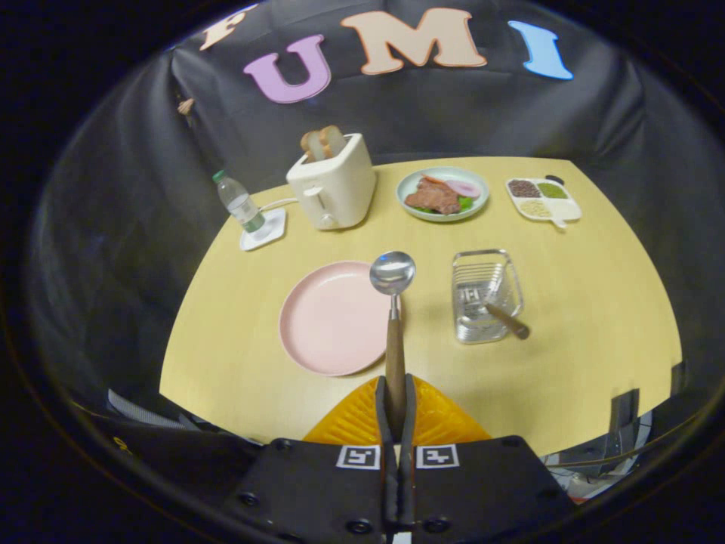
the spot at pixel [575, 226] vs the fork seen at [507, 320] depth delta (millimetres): 176
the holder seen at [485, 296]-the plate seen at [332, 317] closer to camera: holder
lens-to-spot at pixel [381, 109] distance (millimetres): 582
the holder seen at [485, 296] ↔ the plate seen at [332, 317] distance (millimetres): 247
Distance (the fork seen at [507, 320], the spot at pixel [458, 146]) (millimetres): 691
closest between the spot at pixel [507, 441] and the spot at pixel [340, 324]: spot at pixel [507, 441]
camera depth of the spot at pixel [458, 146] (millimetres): 635
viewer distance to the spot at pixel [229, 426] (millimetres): 320
